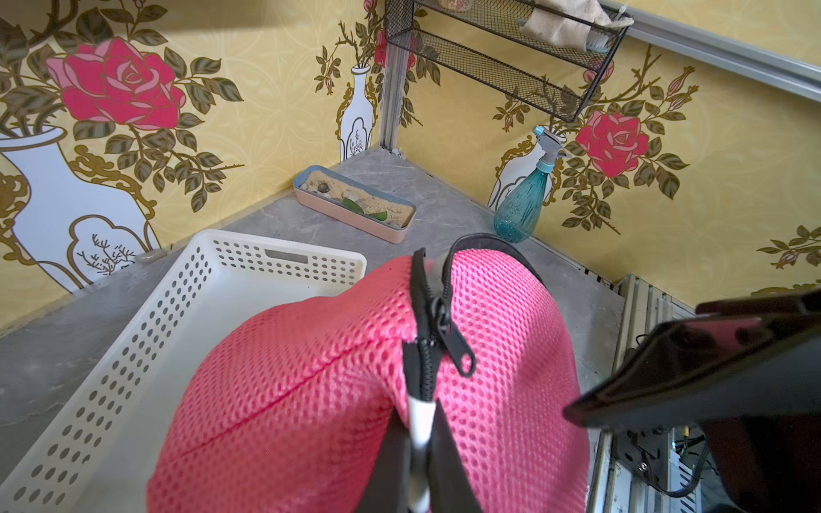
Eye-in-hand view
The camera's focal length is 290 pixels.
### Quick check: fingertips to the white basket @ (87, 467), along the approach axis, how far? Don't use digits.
One hundred seven millimetres

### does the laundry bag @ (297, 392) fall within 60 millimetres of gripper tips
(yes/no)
Yes

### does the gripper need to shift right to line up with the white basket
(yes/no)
No

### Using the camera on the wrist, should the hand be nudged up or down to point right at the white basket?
Down

